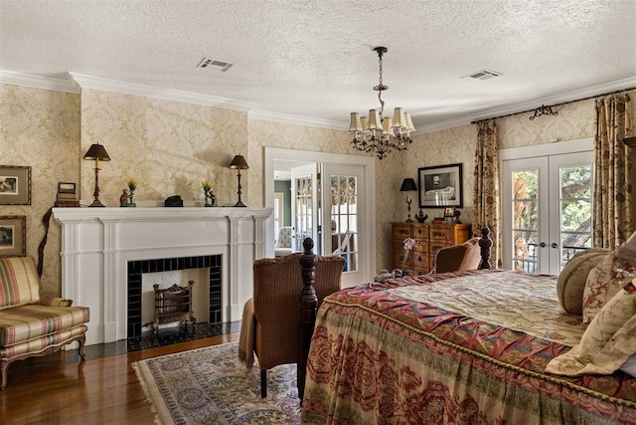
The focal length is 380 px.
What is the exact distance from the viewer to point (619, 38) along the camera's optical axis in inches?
114

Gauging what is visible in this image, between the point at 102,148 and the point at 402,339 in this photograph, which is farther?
the point at 102,148

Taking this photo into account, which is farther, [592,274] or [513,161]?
[513,161]

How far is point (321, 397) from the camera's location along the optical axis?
2086 mm

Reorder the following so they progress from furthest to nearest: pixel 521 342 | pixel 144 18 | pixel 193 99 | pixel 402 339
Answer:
pixel 193 99, pixel 144 18, pixel 402 339, pixel 521 342

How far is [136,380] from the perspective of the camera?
292cm

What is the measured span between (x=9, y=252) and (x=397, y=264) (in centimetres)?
494

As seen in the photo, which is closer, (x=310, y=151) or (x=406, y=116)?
(x=406, y=116)

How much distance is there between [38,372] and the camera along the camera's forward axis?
3.10 metres

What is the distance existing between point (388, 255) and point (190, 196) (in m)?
3.42

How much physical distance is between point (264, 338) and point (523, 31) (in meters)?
2.89

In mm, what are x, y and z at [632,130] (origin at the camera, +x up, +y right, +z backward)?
(820, 3167, -3811)

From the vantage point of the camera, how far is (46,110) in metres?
3.79

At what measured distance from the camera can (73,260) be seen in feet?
12.0

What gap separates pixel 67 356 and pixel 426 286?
10.8 ft

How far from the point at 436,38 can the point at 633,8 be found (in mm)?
1223

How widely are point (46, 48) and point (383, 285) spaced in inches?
128

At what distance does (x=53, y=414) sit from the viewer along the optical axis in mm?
2439

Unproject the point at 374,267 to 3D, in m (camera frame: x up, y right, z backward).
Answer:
(-0.89, 0.91, -6.16)

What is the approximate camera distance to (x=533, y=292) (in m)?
2.15

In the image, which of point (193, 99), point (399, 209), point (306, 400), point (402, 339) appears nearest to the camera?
point (402, 339)

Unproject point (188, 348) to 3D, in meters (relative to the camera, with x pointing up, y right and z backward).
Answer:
(-1.29, -1.23, -3.59)

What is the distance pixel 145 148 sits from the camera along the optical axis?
4.14m
